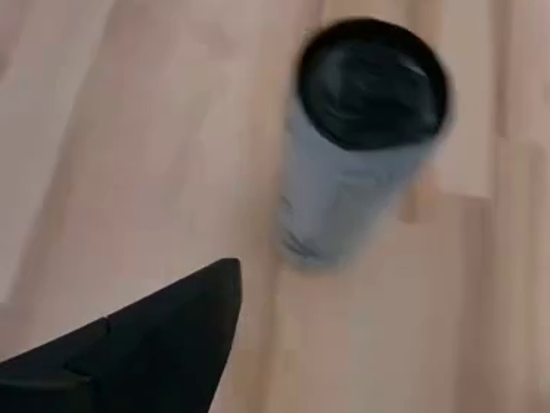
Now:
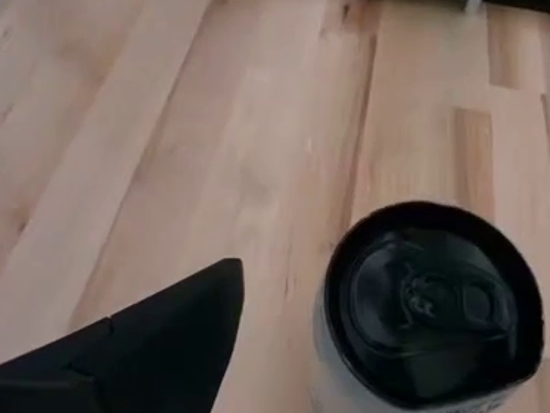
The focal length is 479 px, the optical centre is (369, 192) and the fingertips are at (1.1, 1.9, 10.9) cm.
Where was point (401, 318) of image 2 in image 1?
[351, 99]
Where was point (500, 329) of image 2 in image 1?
[421, 107]
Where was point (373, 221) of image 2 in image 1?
[332, 33]
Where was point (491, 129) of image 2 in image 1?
[442, 4]
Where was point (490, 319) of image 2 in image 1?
[415, 102]
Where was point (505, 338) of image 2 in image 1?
[424, 115]
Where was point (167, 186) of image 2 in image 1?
[140, 38]
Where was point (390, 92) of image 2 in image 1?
out of view
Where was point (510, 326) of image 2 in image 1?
[428, 106]
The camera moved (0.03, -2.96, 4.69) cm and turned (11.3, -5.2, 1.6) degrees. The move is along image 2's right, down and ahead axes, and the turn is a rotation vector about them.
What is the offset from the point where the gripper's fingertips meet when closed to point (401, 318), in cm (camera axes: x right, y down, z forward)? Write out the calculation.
In image 1: (351, 99)
Lens distortion: small
Corrected for the turn = (351, 99) rotated by (-11.3, 5.2, -1.6) degrees = (393, 195)
Shift in y = 195 - 318 = -123 px
Pixels from centre = 195 - 192 = 3 px
Depth = (focal length * move down - pixels from centre * move ahead) / shift = (479 * (-2.96) - 3 * 4.69) / (-123) = (-1417.84 - 14.07) / (-123) = -1431.91 / (-123) = 11.6 cm
Right of the camera = (x - centre x) * depth / focal length = (401 - 369) * 11.6 / 479 = 0.8 cm
Down from the camera = (y - centre y) * depth / focal length = (318 - 192) * 11.6 / 479 = 3.1 cm
From the fingertips = (right, down, depth) - fingertips = (0.8, 3.1, 11.6) - (1.1, 1.9, 10.9) = (-0.3, 1.2, 0.7) cm
Would closing now pinch that exact spot? maybe
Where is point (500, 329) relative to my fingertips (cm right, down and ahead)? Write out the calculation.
In image 1: (421, 107)
Lens distortion: small
Corrected for the turn = (421, 107) rotated by (-11.3, 5.2, -1.6) degrees = (463, 200)
Shift in y = 200 - 329 = -129 px
Pixels from centre = 200 - 192 = 8 px
Depth = (focal length * move down - pixels from centre * move ahead) / shift = (479 * (-2.96) - 8 * 4.69) / (-129) = (-1417.84 - 37.52) / (-129) = -1455.36 / (-129) = 11.3 cm
Right of the camera = (x - centre x) * depth / focal length = (500 - 369) * 11.3 / 479 = 3.1 cm
Down from the camera = (y - centre y) * depth / focal length = (329 - 192) * 11.3 / 479 = 3.2 cm
From the fingertips = (right, down, depth) - fingertips = (3.1, 3.2, 11.3) - (1.1, 1.9, 10.9) = (2.0, 1.3, 0.4) cm
Would closing now pinch that exact spot? maybe
